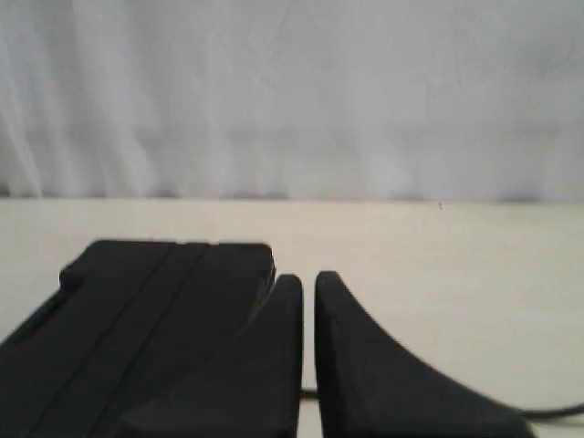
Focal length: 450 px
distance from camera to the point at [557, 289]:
0.521 meters.
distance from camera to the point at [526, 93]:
0.677 meters.
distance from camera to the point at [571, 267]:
0.564 meters.
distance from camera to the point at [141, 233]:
0.674 meters.
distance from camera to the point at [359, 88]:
0.690 meters.
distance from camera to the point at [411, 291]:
0.516 meters.
